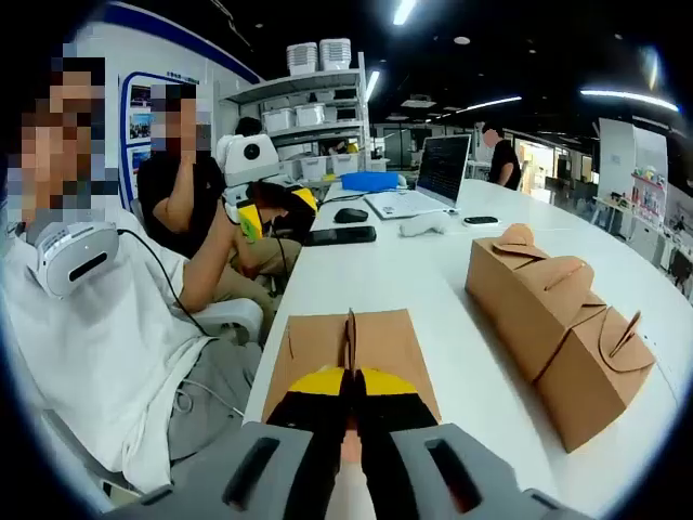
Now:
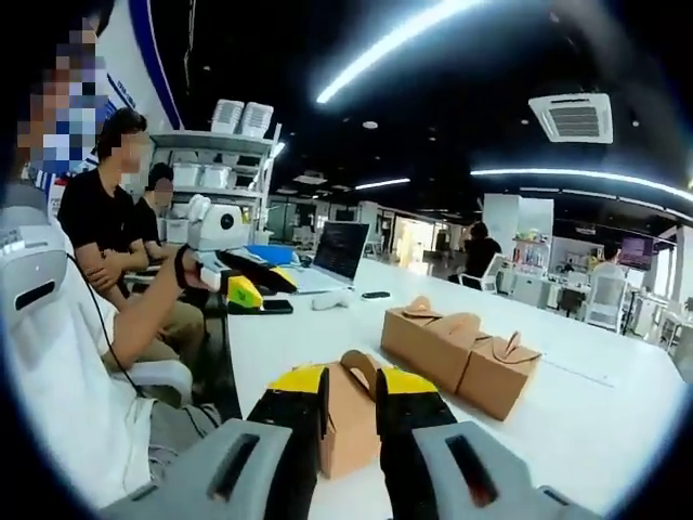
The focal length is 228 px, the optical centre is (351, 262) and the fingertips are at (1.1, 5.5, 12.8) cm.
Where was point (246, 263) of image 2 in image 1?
[276, 191]
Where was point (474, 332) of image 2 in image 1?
[584, 292]
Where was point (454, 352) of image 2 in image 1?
[547, 322]
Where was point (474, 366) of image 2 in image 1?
[566, 357]
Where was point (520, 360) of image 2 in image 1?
[628, 369]
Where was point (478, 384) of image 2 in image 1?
[563, 388]
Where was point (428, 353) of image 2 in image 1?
[515, 312]
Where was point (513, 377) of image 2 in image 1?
[609, 399]
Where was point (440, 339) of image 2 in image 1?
[531, 296]
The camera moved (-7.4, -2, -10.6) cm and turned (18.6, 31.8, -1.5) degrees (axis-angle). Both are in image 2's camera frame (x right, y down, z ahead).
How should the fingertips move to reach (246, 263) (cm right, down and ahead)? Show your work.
Same point in image 1: (276, 191)
Lens distortion: small
With the camera's turn undone = (276, 191) rotated by (-18.6, -31.8, 1.5) degrees = (94, 251)
Parallax in x = 94 - 246 = -152 px
Pixels from centre = 94 - 351 = -257 px
Depth = (focal length * move right - pixels from centre * move ahead) / parallax = (228 * (-7.4) - (-257) * (-10.6)) / (-152) = (-1687.2 - 2724.2) / (-152) = -4411.4 / (-152) = 29.0 cm
Right of the camera ≈ -14.5 cm
Down from the camera ≈ 0.2 cm
From the fingertips = (right, down, depth) - fingertips = (-14.5, 0.2, 29.0) - (1.1, 5.5, 12.8) = (-15.6, -5.3, 16.2) cm
If I closed now, would that point be between the fingertips? no
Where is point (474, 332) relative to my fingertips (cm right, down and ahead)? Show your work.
Same point in image 1: (584, 292)
Lens distortion: too large to triangulate
Estimated depth ≈ 30.2 cm
Right of the camera ≈ 18.9 cm
Down from the camera ≈ 10.7 cm
From the fingertips = (right, down, depth) - fingertips = (18.9, 10.7, 30.2) - (1.1, 5.5, 12.8) = (17.8, 5.2, 17.4) cm
If I closed now, would that point be between the fingertips? no
